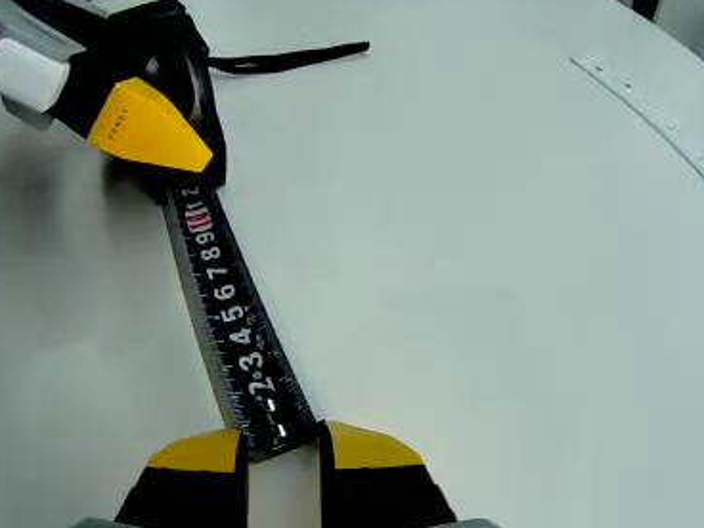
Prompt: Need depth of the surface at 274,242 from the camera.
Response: ~17.1 centimeters.

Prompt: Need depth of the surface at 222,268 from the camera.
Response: ~14.6 centimeters.

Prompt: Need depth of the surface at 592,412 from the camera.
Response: ~13.7 centimeters.

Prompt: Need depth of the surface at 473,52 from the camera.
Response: ~30.5 centimeters.

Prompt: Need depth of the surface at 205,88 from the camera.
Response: ~15.4 centimeters.

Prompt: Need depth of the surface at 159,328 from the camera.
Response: ~14.3 centimeters.

